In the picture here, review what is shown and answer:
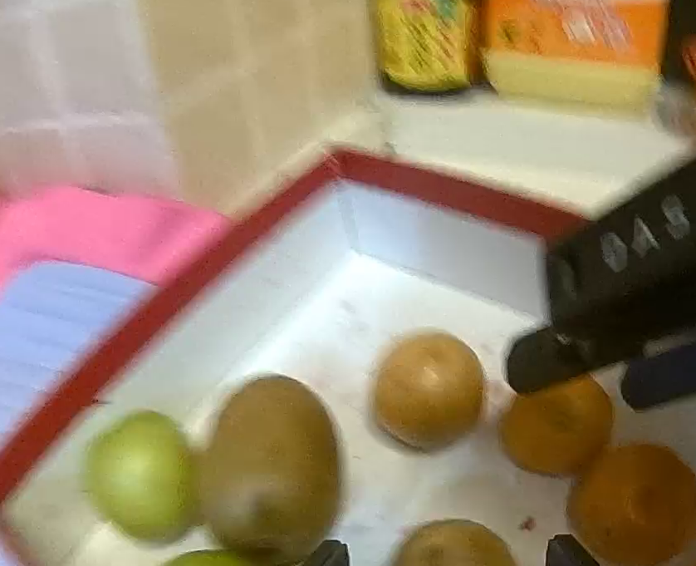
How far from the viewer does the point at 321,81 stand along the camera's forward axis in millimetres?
448

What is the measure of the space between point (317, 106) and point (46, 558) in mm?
351

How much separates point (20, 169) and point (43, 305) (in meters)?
0.114

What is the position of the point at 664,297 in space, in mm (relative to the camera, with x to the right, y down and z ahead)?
(55, 1, 99)

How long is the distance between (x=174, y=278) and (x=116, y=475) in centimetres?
8.2

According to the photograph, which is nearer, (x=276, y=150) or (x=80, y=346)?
(x=80, y=346)

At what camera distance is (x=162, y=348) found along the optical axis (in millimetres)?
251

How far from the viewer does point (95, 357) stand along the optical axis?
227mm

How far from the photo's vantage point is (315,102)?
17.75 inches

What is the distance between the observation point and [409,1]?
17.90 inches

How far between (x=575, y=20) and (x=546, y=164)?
0.122 m

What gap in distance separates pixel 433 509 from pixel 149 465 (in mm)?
107

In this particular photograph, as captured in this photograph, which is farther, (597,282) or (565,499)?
(565,499)

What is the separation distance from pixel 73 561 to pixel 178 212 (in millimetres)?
188

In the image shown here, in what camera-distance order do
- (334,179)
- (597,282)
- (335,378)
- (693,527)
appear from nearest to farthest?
(597,282) → (693,527) → (335,378) → (334,179)

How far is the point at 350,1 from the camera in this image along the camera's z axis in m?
0.455

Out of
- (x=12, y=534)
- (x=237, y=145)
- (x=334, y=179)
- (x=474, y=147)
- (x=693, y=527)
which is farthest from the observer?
(x=474, y=147)

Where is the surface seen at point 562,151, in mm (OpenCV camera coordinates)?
(166, -109, 471)

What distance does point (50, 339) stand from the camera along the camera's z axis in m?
0.322

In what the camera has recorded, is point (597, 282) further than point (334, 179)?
No

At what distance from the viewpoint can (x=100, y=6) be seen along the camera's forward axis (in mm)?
278

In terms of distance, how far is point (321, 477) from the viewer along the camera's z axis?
0.667 ft

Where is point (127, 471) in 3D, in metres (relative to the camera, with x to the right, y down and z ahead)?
(-0.082, 0.064, 0.210)
